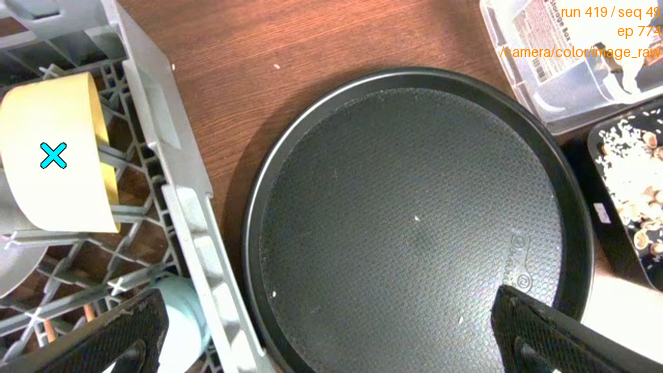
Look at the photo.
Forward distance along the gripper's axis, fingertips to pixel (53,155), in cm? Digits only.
11.4
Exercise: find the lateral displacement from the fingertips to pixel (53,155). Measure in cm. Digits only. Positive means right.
-16.4
